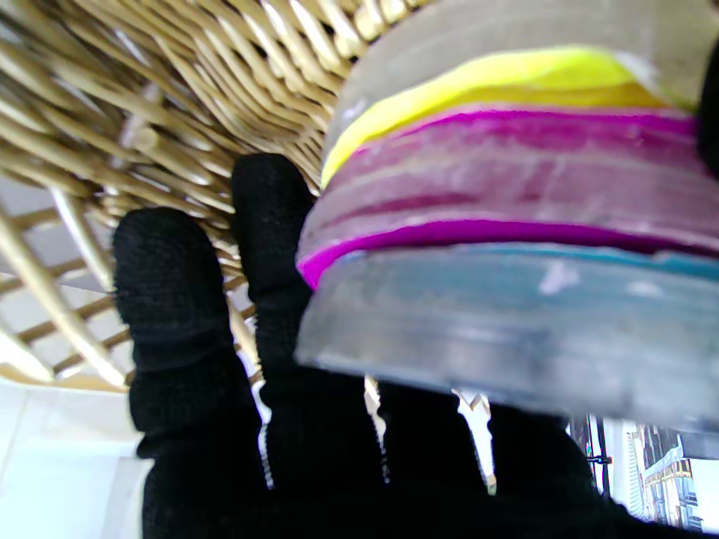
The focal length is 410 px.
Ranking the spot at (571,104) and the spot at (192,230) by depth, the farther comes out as the spot at (192,230).
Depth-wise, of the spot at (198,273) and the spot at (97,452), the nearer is the spot at (198,273).
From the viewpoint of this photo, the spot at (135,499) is 33 cm away.
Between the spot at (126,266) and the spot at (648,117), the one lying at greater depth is the spot at (126,266).
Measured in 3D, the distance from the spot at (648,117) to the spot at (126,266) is 10 cm.
